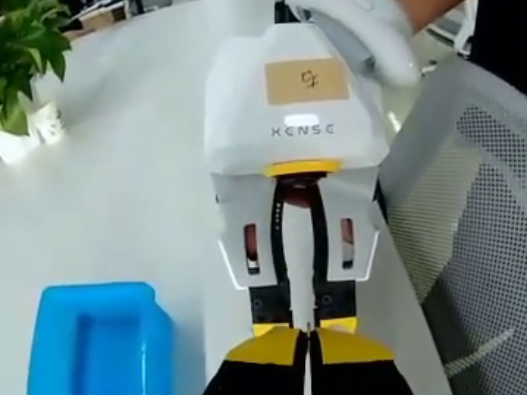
Please estimate the real-world length of the tan label at [314, 78], taking its longest visible dimension. Reply in plain English. Answer: Looks like 0.024 m.
How far is the tan label at [314, 78] located from the blue container at [102, 338]? Reply in plain English. Answer: Close to 0.278 m.
For my depth test, please say which of the blue container and the tan label at [314, 78] is the farther object. Reply in plain English. Answer: It's the blue container.
